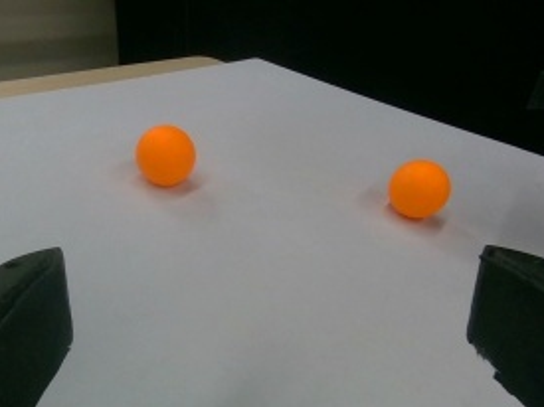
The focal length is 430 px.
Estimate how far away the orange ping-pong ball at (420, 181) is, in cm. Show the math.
Physical span: about 4.0 cm
Endpoints: (420, 159), (420, 218)
Apparent span = 218 - 159 = 59 px
Depth = focal length * physical span / apparent span = 430 * 4.0 / 59 = 29.2 cm
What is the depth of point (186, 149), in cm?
28.1
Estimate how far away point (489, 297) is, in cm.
7.8
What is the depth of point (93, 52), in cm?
163.8
